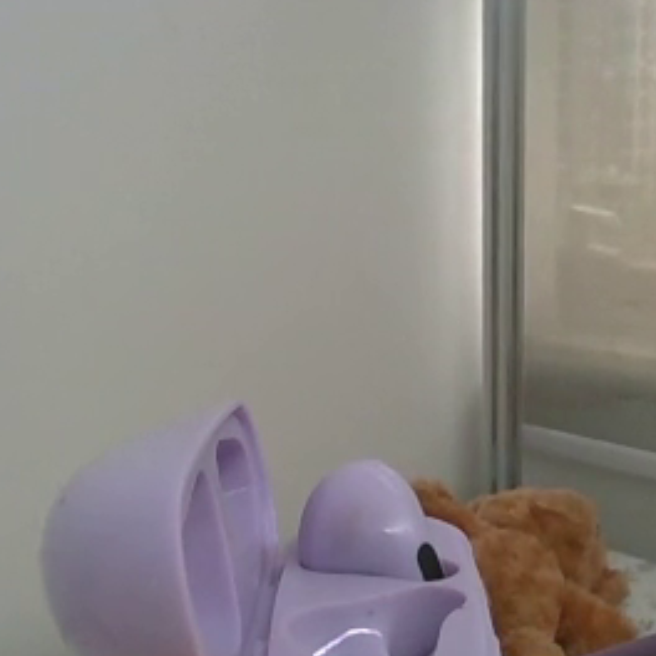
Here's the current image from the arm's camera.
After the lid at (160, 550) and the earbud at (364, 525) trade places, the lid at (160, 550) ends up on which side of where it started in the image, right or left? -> right
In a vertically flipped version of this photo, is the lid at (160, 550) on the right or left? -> left
